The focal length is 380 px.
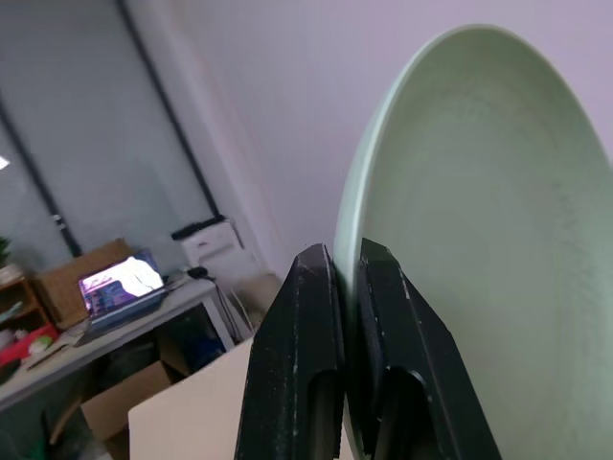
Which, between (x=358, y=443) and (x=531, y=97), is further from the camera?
(x=531, y=97)

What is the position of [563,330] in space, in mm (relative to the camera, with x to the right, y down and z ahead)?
(119, 46, 170)

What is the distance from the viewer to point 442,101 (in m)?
0.131

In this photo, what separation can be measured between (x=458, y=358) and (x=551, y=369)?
0.436 ft

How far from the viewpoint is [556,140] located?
6.75 inches

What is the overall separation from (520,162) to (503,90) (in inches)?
1.32

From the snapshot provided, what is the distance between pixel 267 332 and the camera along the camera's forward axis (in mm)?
65

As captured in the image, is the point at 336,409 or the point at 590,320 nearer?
the point at 336,409

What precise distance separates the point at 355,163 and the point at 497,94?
96 millimetres

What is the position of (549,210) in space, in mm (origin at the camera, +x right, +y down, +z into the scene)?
(115, -9, 175)

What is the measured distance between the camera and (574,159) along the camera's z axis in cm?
17.6

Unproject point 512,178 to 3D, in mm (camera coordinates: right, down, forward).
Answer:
(90, -22, 161)

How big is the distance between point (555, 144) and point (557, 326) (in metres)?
0.083

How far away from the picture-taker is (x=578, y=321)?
0.174 meters

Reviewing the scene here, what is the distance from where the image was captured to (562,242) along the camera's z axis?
178 mm

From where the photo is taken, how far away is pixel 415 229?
0.124 meters

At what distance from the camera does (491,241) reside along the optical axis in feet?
0.493

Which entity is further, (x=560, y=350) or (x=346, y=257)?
(x=560, y=350)

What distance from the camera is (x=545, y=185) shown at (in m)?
0.174

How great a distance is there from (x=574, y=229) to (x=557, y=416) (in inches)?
3.37
